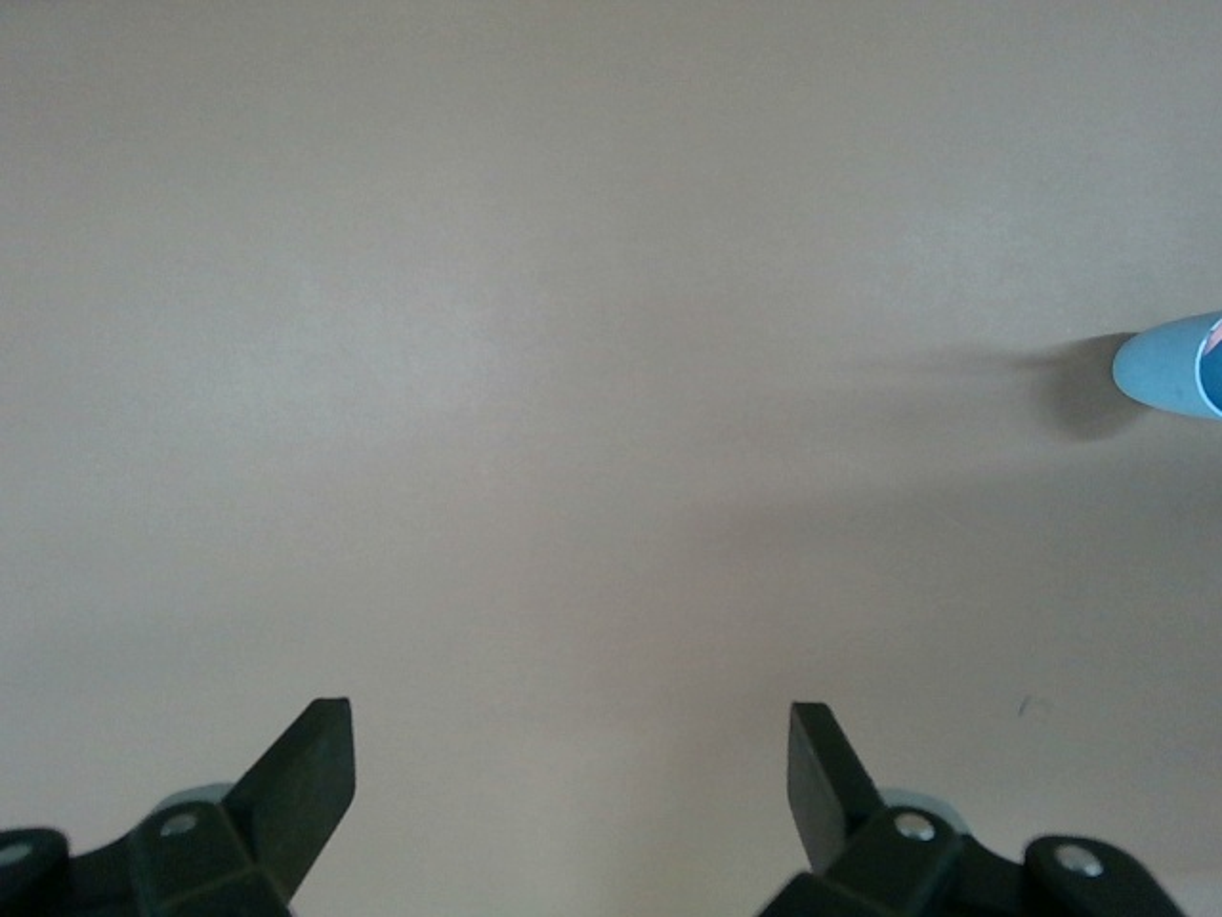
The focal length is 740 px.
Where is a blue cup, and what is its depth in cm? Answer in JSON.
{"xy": [1169, 369], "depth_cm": 51.1}
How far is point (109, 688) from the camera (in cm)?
62.8
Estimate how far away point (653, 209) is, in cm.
57.5
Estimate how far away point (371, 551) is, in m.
0.61
